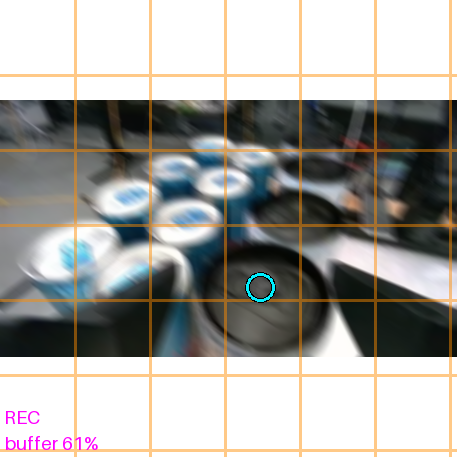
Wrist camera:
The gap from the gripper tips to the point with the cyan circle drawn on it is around 0.6 inches.
